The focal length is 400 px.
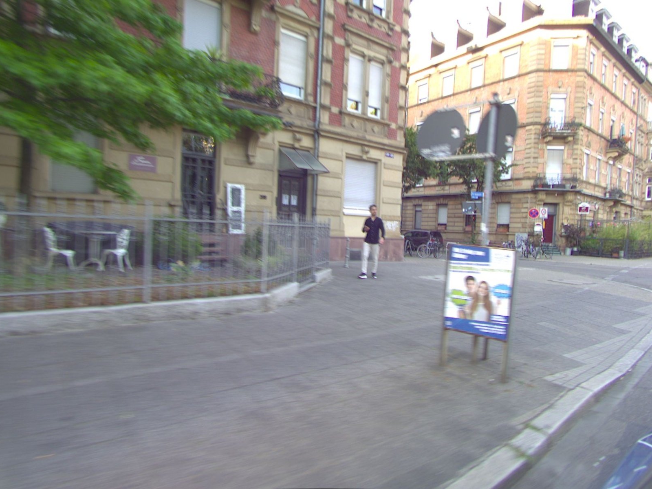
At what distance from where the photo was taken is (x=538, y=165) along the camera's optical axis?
2850 cm

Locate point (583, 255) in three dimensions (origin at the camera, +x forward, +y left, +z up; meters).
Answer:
(26.17, -16.60, -0.66)

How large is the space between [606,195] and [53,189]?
36331 mm

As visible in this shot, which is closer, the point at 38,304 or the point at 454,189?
the point at 38,304

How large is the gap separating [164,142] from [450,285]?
900 cm

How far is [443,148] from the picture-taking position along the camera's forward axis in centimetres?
458

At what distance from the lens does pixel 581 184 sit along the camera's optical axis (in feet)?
93.7

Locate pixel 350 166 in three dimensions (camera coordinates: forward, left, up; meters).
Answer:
(14.57, -0.86, 2.71)

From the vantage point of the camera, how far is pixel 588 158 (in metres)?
29.4

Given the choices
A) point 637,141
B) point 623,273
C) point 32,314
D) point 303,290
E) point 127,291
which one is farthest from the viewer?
point 637,141

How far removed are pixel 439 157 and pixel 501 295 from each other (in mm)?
4928

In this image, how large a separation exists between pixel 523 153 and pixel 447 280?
29.0m

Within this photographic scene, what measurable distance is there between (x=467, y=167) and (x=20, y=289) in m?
27.1

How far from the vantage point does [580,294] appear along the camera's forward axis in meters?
9.40

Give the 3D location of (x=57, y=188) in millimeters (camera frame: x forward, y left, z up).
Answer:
(9419, 6281, 1266)

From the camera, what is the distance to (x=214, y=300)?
5426 millimetres

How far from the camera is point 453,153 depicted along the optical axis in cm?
447

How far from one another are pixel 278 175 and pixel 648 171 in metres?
43.4

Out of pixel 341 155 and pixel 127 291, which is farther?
pixel 341 155

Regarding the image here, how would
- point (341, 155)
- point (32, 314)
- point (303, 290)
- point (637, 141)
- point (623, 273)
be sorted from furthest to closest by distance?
1. point (637, 141)
2. point (623, 273)
3. point (341, 155)
4. point (303, 290)
5. point (32, 314)

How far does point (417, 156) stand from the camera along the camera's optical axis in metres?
22.8

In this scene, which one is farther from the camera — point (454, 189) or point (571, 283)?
point (454, 189)

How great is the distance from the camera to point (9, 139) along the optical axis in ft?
28.1
